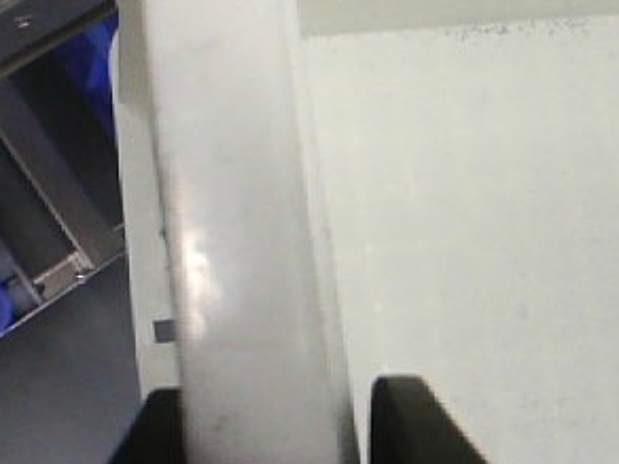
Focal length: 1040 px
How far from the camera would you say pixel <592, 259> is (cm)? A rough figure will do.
Approx. 33 cm.
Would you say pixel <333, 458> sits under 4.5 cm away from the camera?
No.
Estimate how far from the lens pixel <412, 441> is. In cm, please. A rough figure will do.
Approx. 10 cm.
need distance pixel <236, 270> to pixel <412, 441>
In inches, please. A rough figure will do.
Approx. 1 in.
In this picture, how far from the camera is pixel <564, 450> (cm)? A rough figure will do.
Approx. 32 cm.
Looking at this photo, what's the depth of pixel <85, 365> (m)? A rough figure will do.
Approx. 1.16 m.
